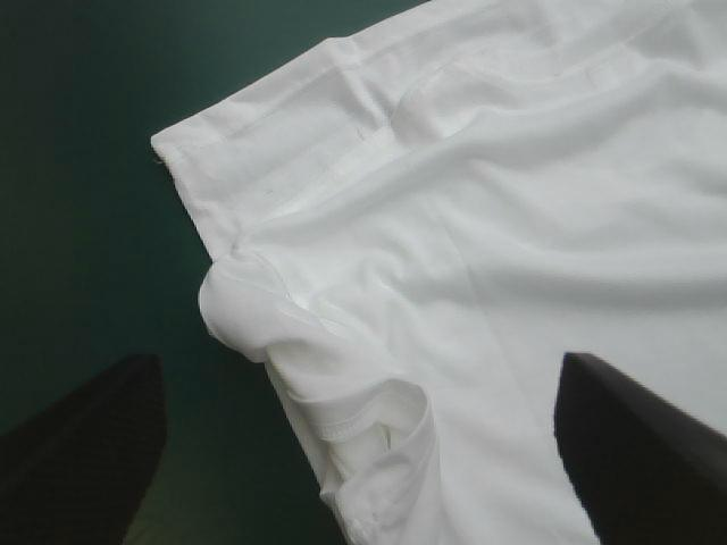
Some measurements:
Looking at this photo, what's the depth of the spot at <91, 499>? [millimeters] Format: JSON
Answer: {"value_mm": 91}
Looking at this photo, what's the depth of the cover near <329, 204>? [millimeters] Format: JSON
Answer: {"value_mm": 336}
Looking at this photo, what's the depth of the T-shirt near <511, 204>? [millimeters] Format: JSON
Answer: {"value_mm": 335}
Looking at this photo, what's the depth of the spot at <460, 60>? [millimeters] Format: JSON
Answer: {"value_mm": 356}
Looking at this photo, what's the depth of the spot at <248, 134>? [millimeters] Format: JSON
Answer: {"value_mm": 347}
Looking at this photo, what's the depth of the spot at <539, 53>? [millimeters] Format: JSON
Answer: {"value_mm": 356}
